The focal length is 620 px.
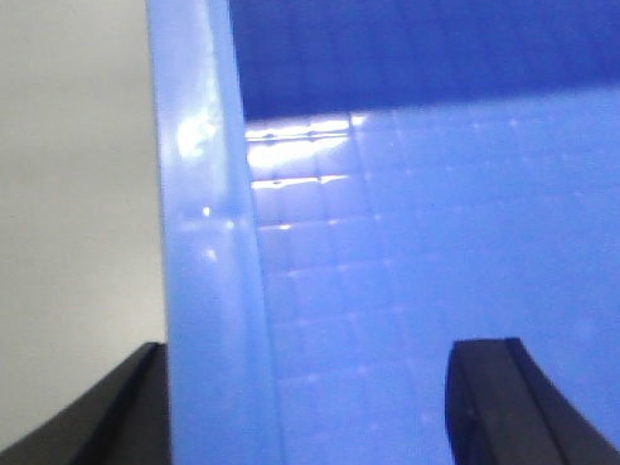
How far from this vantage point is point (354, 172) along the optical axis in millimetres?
287

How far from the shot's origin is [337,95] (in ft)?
0.99

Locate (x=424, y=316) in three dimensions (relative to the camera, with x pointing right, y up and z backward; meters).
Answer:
(0.048, -0.035, -0.262)

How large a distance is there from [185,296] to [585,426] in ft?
0.25

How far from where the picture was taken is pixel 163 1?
164 mm

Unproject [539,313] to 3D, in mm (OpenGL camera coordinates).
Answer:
(99, -35, -268)

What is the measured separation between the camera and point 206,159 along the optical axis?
0.473 ft

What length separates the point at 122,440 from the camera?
92 mm

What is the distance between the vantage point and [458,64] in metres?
0.31

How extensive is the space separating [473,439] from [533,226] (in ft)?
0.68

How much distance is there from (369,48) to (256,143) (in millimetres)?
78

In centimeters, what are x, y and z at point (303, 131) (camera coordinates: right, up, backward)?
(-0.3, 4.9, -29.7)

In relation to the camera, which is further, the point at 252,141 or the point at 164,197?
the point at 252,141

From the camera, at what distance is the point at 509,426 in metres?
0.09

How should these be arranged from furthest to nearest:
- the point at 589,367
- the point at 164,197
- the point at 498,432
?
the point at 589,367, the point at 164,197, the point at 498,432

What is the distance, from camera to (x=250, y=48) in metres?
0.31

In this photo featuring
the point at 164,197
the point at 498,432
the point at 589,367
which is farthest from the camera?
the point at 589,367

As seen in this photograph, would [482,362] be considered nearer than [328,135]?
Yes

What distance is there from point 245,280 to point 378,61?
0.21 m

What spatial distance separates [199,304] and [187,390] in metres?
0.02

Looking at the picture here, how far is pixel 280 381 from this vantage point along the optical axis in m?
0.25

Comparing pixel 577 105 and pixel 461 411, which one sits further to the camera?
pixel 577 105

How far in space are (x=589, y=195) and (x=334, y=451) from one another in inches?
6.57
